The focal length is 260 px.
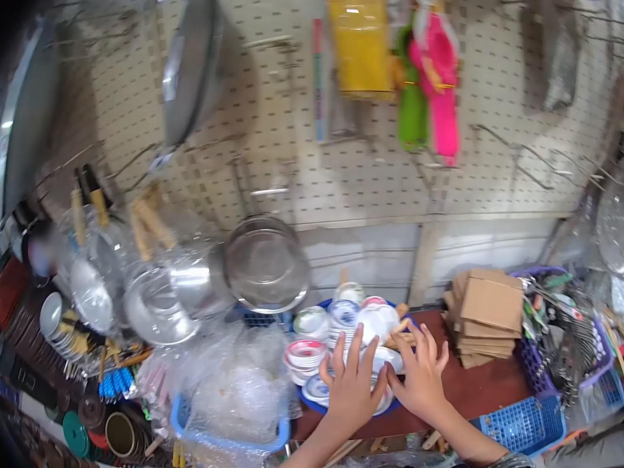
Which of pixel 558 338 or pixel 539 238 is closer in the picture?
pixel 558 338

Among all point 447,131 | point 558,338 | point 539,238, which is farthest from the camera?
point 539,238

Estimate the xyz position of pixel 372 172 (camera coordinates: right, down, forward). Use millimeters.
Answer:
(116, -121, 484)

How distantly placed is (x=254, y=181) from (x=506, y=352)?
745 millimetres

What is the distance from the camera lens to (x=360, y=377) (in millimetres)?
334

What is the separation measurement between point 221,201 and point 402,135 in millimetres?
399

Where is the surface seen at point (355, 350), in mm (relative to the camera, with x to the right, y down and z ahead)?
(62, 177, 360)

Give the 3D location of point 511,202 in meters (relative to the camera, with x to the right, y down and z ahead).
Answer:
(0.477, -0.081, 0.487)

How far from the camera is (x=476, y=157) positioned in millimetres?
431

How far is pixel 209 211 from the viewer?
557 millimetres

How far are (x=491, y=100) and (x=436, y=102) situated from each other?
228mm

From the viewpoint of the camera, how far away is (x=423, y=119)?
11.61 inches

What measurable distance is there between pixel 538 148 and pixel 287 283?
634 millimetres

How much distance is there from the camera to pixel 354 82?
10.88 inches

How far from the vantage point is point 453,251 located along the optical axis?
2.236 feet

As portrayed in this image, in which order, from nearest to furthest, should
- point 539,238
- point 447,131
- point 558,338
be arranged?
point 447,131 → point 558,338 → point 539,238

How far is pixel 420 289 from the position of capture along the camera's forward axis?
0.724 m

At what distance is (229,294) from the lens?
530mm

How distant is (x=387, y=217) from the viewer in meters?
0.550

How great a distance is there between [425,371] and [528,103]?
1.787ft

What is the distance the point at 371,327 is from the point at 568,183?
0.642 metres

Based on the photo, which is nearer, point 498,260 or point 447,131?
point 447,131

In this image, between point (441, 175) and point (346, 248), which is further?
point (346, 248)
